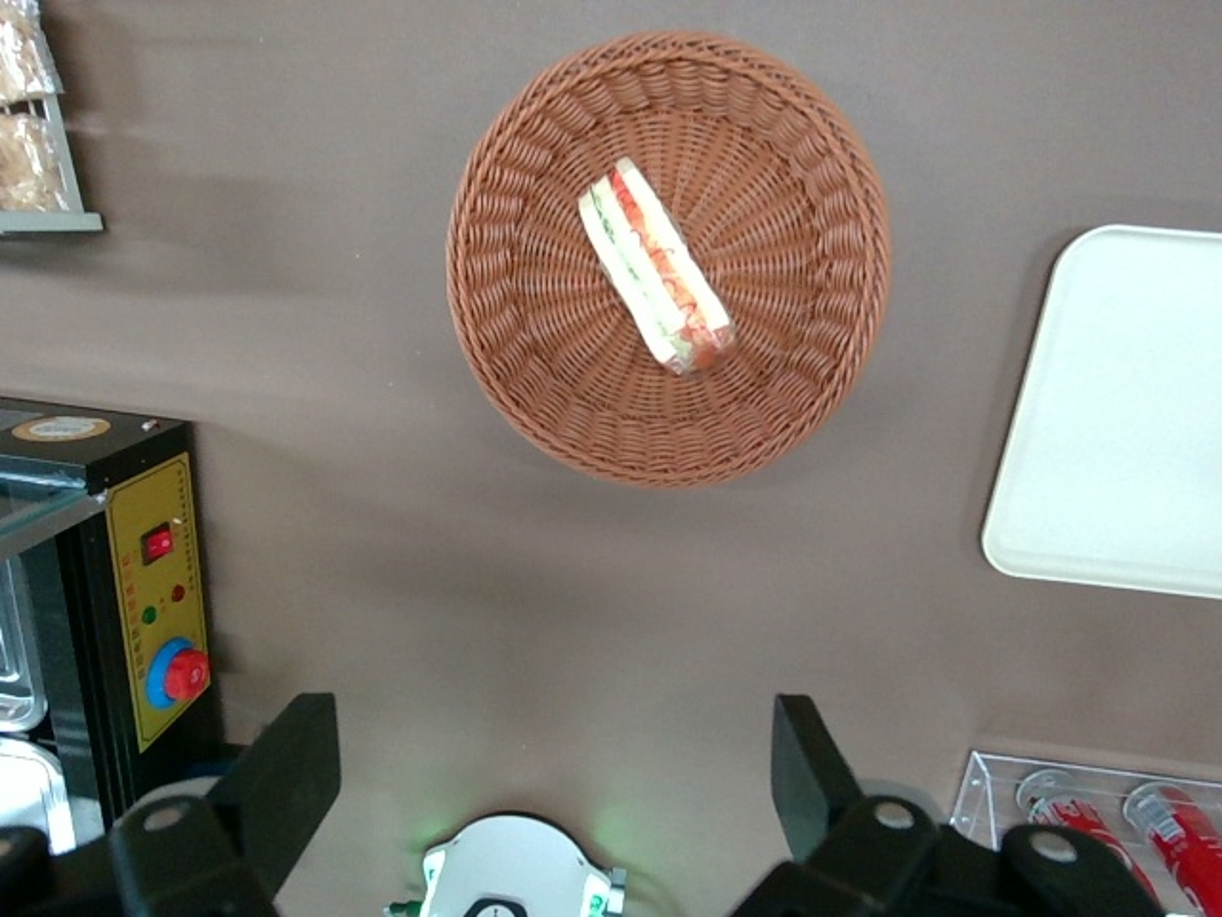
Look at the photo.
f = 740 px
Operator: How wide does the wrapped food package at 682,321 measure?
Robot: about 4.9 cm
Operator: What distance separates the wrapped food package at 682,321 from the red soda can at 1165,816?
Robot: about 59.1 cm
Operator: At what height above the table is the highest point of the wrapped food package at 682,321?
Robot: about 12.5 cm
